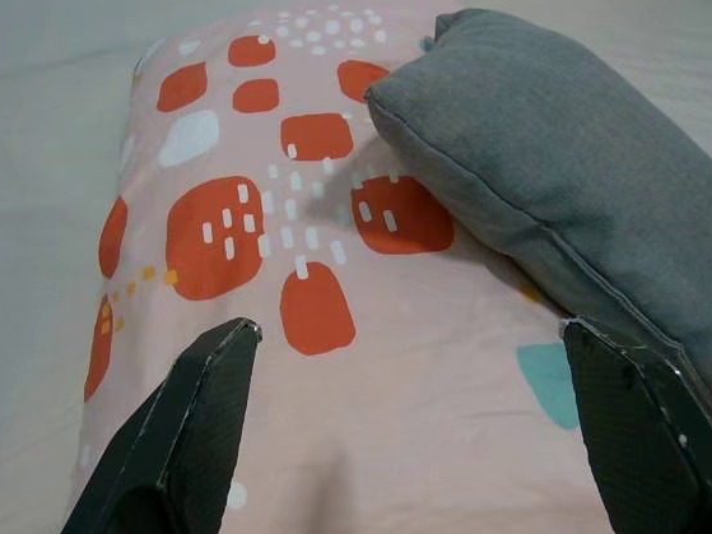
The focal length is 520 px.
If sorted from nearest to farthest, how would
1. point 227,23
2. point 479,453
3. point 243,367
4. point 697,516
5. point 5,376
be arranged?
point 697,516 < point 243,367 < point 479,453 < point 5,376 < point 227,23

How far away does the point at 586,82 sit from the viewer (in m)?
0.323

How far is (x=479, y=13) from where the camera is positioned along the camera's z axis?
0.422m

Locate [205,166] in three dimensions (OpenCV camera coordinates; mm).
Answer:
(-105, -70, 368)

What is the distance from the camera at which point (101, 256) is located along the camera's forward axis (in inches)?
14.76

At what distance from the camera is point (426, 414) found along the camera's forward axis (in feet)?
0.872

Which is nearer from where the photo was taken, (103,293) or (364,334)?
(364,334)

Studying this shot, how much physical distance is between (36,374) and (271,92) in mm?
315

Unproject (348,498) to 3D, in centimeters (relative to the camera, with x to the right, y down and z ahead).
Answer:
(-0.4, 11.2, 24.6)

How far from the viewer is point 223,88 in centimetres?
42.9

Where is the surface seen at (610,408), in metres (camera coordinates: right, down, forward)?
(0.044, 0.024, 0.087)

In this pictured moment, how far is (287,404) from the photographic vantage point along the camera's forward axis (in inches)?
10.43

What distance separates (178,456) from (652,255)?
0.280 metres

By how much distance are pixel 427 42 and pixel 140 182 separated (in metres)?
0.284

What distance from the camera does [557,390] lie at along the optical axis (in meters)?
0.283

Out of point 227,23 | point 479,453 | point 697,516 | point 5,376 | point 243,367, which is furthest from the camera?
point 227,23

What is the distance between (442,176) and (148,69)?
361mm

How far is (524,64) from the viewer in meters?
0.296

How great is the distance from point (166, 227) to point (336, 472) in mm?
192

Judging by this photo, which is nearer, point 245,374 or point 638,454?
point 638,454

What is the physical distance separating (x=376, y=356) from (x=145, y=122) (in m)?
0.287

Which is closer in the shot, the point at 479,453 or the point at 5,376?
the point at 479,453

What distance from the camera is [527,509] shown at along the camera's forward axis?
9.96 inches
